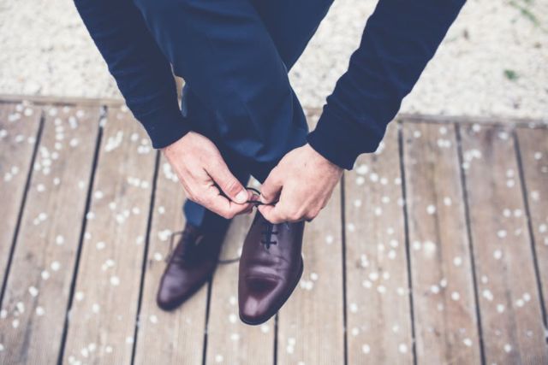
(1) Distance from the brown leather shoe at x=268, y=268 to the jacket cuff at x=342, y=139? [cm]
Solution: approx. 30 cm
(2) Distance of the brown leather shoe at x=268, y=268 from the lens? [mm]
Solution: approx. 1043 mm
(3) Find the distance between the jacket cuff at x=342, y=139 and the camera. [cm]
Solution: approx. 86 cm
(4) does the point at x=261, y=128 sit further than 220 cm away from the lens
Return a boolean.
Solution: false
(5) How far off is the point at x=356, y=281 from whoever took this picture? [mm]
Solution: approx. 1251 mm
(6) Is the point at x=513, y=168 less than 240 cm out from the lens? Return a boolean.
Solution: true
